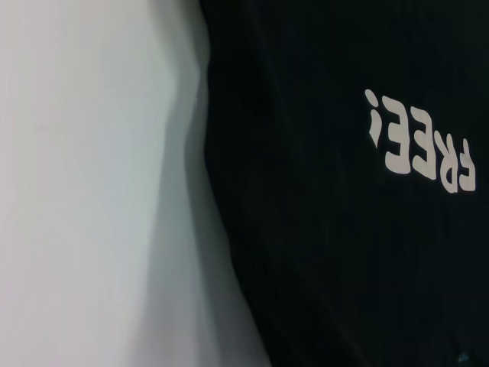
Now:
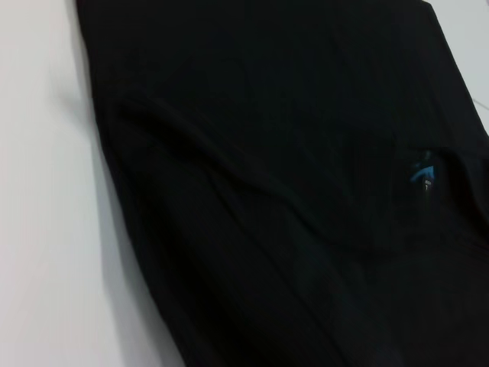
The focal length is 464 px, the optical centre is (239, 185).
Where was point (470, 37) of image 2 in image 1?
out of view
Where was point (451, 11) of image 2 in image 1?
out of view
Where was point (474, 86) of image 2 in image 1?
out of view
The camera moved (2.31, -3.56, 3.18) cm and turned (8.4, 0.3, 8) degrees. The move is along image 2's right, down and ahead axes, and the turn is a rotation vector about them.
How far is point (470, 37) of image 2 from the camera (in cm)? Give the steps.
Same point in image 1: out of view, so can't triangulate
Estimated depth ≈ 67.0 cm
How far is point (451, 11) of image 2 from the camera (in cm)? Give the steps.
Same point in image 1: out of view, so can't triangulate
Estimated depth ≈ 65.9 cm
